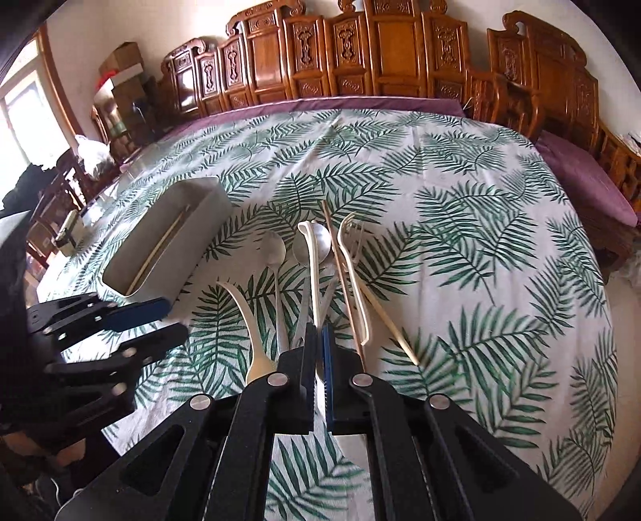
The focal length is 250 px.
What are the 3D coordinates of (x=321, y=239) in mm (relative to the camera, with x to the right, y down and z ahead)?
(2, -33, 264)

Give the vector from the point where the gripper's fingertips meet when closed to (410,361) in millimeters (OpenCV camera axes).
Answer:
(73, 38, 53)

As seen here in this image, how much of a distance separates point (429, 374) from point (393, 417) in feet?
0.448

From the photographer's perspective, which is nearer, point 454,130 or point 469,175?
point 469,175

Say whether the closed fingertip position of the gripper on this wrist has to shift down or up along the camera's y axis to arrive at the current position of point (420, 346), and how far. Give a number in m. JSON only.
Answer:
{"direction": "down", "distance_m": 0.027}

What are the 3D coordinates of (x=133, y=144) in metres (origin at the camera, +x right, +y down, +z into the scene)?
(-1.365, -0.922, 1.248)

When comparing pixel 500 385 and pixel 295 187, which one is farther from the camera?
pixel 295 187

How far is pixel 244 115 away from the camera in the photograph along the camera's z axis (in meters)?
1.067

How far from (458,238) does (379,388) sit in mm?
232

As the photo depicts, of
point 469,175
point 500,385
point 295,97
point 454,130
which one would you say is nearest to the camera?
point 500,385

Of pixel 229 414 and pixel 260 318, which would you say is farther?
pixel 260 318

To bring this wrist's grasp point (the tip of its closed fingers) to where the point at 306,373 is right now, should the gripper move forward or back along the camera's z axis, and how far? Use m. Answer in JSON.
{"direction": "back", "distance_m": 0.041}

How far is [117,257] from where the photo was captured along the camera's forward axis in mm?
266

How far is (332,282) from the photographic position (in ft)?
0.770

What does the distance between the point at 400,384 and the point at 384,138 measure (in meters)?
0.423

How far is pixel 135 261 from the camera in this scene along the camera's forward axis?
0.296m

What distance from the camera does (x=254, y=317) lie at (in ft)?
0.764

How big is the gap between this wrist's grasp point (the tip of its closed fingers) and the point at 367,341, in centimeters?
8.1

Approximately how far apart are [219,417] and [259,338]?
0.150 meters

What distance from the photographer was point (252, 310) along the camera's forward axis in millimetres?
237

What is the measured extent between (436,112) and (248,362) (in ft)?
3.374

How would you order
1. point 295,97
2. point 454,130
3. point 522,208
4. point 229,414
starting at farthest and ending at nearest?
point 295,97
point 454,130
point 522,208
point 229,414

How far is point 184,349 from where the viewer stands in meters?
0.221

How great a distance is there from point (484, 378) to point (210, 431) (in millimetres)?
202

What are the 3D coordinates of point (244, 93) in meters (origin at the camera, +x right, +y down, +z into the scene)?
(-0.448, -1.063, 1.155)

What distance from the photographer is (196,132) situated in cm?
70.8

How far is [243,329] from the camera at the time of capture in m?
0.226
